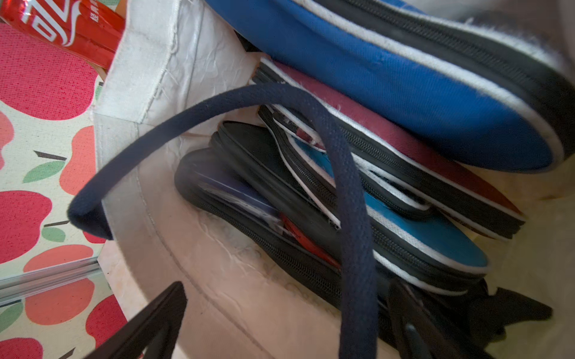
If air were blown at the teal-blue case located at [429, 242] from the photo's middle outward, which way would the teal-blue case located at [429, 242] be pushed, right or left?
Answer:
Right.
For someone being photographed and looking back at this camera, is the teal-blue case located at [429, 242] on their right or left?
Answer:
Left.
If this photo were printed on thin paper, held up to a light and viewed from the back, on which side would the dark blue case located at [389, 92] be: left or right?
Answer:
Left.
